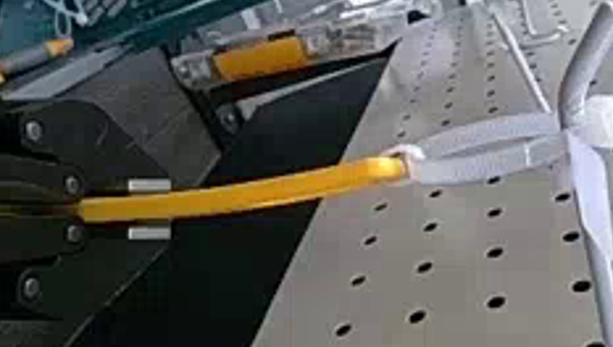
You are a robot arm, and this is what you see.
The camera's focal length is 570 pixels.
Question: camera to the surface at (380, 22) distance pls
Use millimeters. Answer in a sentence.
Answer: From where the picture was taken, the surface at (380, 22) is about 252 mm away.

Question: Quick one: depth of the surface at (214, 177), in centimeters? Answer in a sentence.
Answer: The range from the camera to the surface at (214, 177) is 68.2 cm.

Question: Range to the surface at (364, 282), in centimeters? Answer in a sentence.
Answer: The distance from the camera to the surface at (364, 282) is 23.1 cm.

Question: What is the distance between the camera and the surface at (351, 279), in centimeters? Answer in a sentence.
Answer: The depth of the surface at (351, 279) is 23.8 cm.

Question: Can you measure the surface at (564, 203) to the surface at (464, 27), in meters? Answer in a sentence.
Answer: The direct distance between the surface at (564, 203) and the surface at (464, 27) works out to 0.362 m.

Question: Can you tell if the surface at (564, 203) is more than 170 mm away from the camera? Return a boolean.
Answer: true

